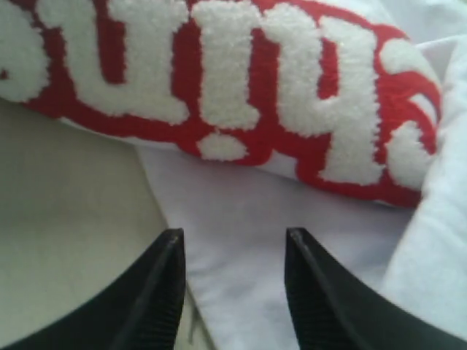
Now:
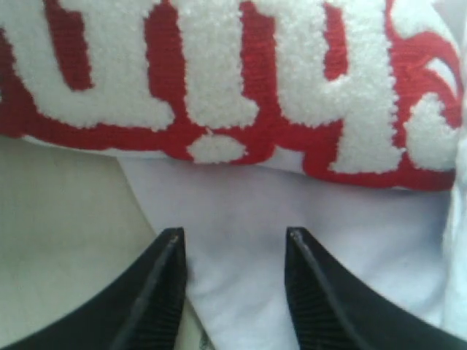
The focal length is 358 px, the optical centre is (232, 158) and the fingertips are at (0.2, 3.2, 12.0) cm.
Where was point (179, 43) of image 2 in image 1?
[199, 55]
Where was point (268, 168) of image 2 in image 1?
[266, 172]
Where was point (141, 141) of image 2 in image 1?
[159, 132]
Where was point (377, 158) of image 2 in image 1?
[360, 171]
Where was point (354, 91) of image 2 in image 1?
[342, 111]
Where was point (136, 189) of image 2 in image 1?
[149, 176]
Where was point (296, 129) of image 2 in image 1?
[290, 137]
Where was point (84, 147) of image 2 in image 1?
[110, 133]
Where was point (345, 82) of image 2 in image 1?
[335, 102]
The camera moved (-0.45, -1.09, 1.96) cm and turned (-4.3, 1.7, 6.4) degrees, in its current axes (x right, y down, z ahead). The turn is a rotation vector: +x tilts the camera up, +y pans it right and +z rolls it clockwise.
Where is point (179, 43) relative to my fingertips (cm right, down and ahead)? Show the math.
In image 1: (199, 55)
Lens distortion: small
Without the rotation = (199, 55) rotated by (4.3, -1.7, -6.4) degrees = (174, 30)
Disparity in y = 30 − 43 = -13 px
Pixels from centre = 30 − 158 = -128 px
Depth = (focal length × move down − pixels from centre × move ahead) ÷ disparity = (358 × (-1.09) − (-128) × 1.96) ÷ (-13) = (-390.22 − (-250.88)) ÷ (-13) = -139.34 ÷ (-13) = 10.7 cm
Right of the camera = (x − centre x) × depth ÷ focal length = (179 − 232) × 10.7 ÷ 358 = -1.6 cm
Down from the camera = (y − centre y) × depth ÷ focal length = (43 − 158) × 10.7 ÷ 358 = -3.4 cm
Offset = (right, down, depth) − fingertips = (-1.6, -3.4, 10.7) − (0.2, 3.2, 12.0) = (-1.8, -6.6, -1.3) cm
Would the fingertips close on that exact spot? no
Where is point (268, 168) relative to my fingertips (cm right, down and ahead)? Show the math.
In image 1: (266, 172)
Lens distortion: small
Without the rotation = (266, 172) rotated by (4.3, -1.7, -6.4) degrees = (255, 142)
Disparity in y = 142 − 168 = -26 px
Pixels from centre = 142 − 158 = -16 px
Depth = (focal length × move down − pixels from centre × move ahead) ÷ disparity = (358 × (-1.09) − (-16) × 1.96) ÷ (-26) = (-390.22 − (-31.36)) ÷ (-26) = -358.86 ÷ (-26) = 13.8 cm
Right of the camera = (x − centre x) × depth ÷ focal length = (268 − 232) × 13.8 ÷ 358 = 1.4 cm
Down from the camera = (y − centre y) × depth ÷ focal length = (168 − 158) × 13.8 ÷ 358 = 0.4 cm
Offset = (right, down, depth) − fingertips = (1.4, 0.4, 13.8) − (0.2, 3.2, 12.0) = (1.2, -2.8, 1.8) cm
Would the fingertips close on that exact spot? no
